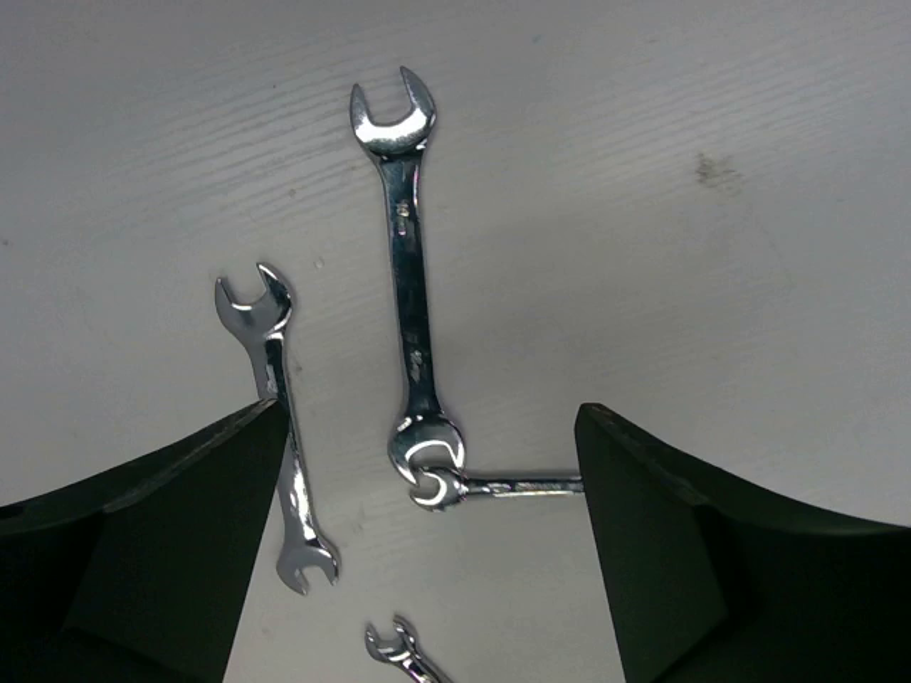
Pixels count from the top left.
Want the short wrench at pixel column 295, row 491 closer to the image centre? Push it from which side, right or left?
left

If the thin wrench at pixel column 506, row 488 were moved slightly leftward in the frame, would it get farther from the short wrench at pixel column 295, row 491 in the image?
no

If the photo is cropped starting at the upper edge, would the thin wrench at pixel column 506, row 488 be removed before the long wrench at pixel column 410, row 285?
no

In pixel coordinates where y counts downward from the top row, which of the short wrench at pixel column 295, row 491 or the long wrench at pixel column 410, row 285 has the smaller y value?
the long wrench

